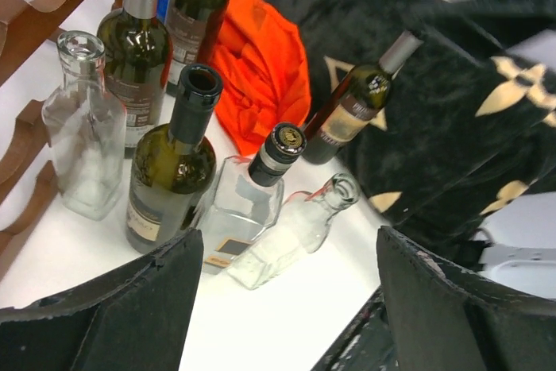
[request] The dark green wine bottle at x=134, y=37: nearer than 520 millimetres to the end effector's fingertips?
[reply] yep
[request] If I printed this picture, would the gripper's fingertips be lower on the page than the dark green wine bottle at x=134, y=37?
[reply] yep
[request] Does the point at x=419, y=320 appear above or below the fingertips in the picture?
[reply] below
